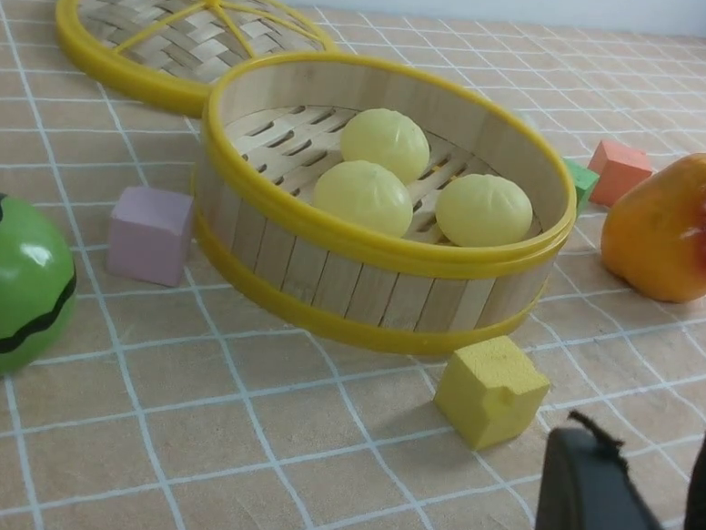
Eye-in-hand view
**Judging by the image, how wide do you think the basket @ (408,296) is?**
Close to 192mm.

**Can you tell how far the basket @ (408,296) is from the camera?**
Looks like 408mm.

